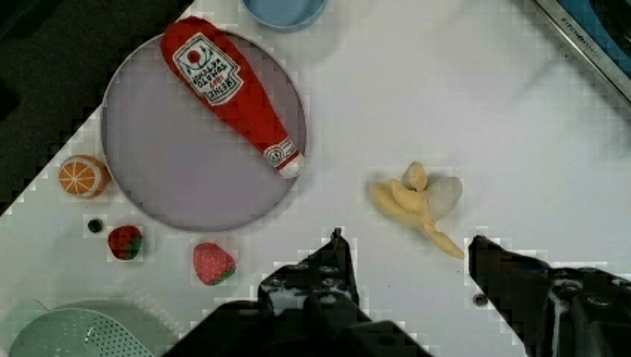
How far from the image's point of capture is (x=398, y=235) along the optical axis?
580 mm

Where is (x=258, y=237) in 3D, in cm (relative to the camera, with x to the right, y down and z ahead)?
(-8.4, 8.2, 58.4)

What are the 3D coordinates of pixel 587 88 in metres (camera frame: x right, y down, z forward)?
(0.335, -0.108, 0.587)

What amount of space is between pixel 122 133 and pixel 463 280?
459 mm

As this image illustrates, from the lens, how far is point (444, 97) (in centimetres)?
58.7

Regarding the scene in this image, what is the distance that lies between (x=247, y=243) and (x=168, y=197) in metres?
0.115

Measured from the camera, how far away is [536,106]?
58.7 cm

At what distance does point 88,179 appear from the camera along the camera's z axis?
561 mm

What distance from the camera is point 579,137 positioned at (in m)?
0.585

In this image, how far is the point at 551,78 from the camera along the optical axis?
0.591 m

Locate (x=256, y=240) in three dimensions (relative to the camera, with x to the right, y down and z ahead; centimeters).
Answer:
(-8.6, 8.6, 58.4)

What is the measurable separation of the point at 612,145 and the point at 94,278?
681 millimetres

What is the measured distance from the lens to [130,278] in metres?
0.588

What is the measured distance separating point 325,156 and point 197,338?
492mm

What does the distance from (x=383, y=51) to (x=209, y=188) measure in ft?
0.930

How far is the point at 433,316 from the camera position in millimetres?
578

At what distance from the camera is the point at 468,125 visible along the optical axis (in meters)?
0.585

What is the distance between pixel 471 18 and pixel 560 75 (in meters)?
0.135
